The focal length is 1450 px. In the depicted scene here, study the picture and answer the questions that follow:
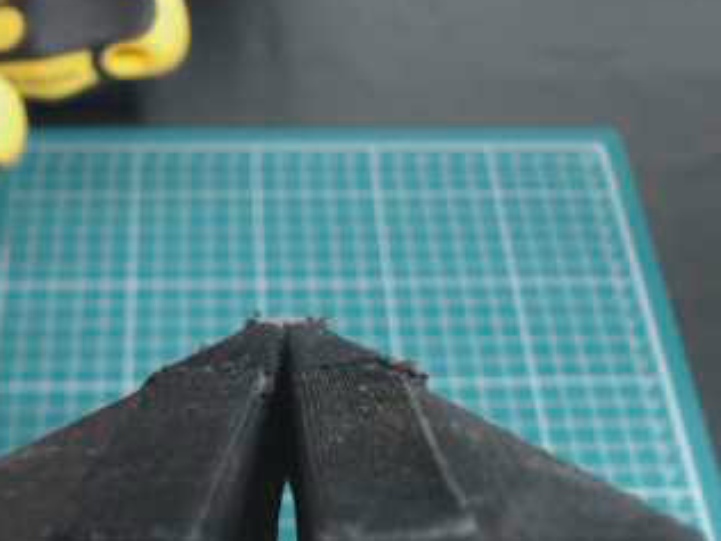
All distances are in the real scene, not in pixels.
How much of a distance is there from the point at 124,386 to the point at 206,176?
0.109 m

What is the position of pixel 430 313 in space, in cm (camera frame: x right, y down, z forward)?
(2.6, 1.6, 54.1)

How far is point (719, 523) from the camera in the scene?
48.9 centimetres

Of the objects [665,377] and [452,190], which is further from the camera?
[452,190]

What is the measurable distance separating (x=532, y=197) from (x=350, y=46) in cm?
11.5

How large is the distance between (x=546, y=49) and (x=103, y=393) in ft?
0.879

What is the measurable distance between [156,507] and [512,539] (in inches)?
0.84

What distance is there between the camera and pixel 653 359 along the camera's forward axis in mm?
536

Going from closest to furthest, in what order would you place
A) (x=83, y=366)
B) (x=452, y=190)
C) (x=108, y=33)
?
1. (x=108, y=33)
2. (x=83, y=366)
3. (x=452, y=190)

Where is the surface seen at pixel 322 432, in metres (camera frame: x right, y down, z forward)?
(-0.003, 0.012, 0.107)

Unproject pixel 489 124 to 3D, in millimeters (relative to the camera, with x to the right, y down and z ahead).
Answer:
(54, -62, 616)

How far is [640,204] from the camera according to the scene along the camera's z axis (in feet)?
1.937

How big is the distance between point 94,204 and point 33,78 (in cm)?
19.9

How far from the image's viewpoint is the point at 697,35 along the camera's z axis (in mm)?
668

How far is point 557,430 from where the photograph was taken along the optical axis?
0.510 meters

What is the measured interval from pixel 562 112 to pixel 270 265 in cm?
15.6

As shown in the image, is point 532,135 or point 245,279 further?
point 532,135

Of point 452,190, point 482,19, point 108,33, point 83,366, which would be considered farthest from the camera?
point 482,19

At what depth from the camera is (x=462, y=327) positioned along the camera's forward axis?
0.538 metres

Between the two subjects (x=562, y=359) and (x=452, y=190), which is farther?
(x=452, y=190)

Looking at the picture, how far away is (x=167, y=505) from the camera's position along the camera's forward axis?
0.281ft

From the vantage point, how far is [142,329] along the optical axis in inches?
20.62

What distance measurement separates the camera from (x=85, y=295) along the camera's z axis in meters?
0.532
